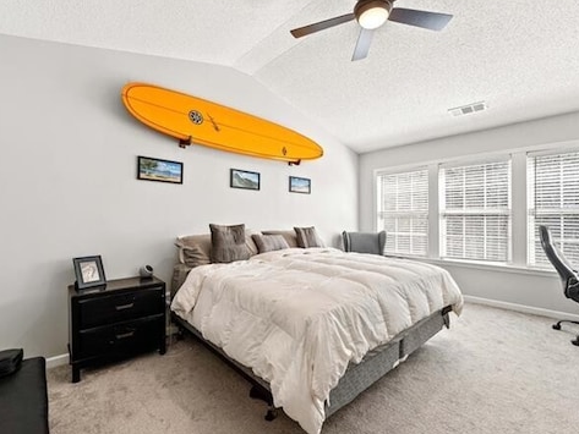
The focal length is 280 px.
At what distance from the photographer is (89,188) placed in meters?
2.63

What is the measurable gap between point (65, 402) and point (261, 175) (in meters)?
3.06

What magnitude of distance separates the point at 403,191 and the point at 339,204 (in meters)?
1.15

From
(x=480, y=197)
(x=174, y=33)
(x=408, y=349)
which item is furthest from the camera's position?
(x=480, y=197)

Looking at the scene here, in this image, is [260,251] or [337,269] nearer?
[337,269]

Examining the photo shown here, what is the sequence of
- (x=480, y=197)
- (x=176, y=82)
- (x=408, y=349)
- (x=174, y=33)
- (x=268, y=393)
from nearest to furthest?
(x=268, y=393), (x=408, y=349), (x=174, y=33), (x=176, y=82), (x=480, y=197)

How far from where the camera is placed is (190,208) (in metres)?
3.29

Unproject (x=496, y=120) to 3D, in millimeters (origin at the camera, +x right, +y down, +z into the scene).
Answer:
(2772, -1280, 3754)

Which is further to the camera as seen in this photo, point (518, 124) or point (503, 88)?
point (518, 124)

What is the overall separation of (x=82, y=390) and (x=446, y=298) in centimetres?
302

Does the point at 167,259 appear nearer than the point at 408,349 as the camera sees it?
No

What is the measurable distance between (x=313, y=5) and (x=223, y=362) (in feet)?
10.5

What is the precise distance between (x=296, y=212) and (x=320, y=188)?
2.30 ft

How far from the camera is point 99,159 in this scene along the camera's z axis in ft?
8.84

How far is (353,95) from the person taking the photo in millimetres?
3820

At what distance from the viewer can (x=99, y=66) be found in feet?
9.02

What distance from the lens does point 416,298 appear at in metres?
2.11

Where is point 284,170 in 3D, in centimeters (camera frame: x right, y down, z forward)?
(-7, -70, 429)

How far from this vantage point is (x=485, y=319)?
3.31 metres

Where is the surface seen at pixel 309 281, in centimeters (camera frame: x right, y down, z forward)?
(15, 49, 202)

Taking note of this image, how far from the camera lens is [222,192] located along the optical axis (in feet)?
11.7

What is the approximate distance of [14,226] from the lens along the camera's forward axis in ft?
7.45

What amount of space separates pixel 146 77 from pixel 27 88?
3.31 feet
